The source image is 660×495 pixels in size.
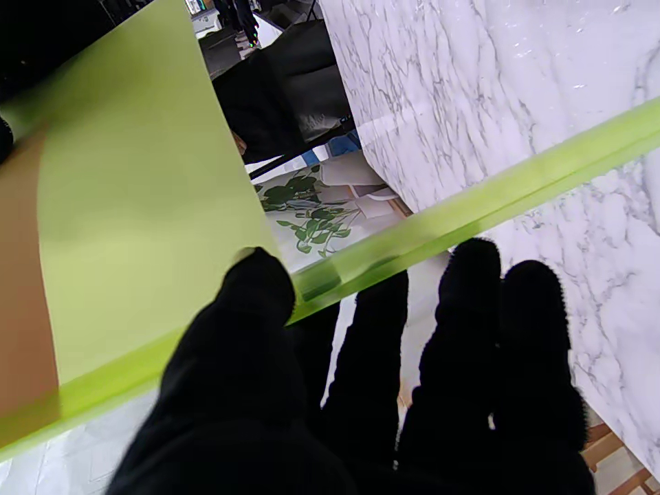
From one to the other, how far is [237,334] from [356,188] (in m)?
0.849

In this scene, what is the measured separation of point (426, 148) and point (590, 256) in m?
0.297

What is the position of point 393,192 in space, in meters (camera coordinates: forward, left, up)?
(0.853, -0.145, 0.124)

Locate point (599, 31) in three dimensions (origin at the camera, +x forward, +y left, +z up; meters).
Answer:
(0.213, -0.154, 0.123)

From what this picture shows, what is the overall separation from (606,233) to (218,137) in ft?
0.905

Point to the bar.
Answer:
(527,179)

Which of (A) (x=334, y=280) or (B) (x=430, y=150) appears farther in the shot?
(B) (x=430, y=150)

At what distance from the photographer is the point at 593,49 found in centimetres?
22.2

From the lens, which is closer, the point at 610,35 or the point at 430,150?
the point at 610,35

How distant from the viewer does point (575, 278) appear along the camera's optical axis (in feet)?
1.084

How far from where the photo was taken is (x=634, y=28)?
0.193 metres

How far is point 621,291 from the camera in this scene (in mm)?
279

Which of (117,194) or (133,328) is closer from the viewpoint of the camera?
(133,328)

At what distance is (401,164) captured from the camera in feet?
2.300

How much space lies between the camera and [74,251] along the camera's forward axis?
6.85 inches

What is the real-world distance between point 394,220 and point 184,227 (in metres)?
0.647

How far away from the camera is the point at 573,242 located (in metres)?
0.313

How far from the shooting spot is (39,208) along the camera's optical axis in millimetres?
186
